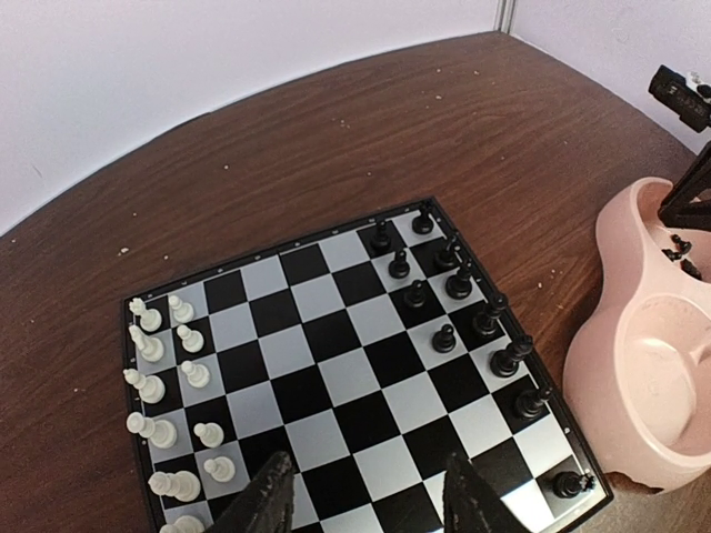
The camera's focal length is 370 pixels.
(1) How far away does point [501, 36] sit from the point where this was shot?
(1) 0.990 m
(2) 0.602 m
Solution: 2
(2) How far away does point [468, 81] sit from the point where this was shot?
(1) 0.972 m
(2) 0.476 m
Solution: 2
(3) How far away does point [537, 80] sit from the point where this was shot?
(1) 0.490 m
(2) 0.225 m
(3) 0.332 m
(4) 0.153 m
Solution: 1
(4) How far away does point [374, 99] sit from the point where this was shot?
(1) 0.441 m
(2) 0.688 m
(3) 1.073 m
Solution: 1
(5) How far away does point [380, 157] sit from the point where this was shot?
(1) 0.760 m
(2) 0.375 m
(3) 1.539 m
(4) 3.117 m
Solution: 2
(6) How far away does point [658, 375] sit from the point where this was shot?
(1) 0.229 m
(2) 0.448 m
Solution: 1
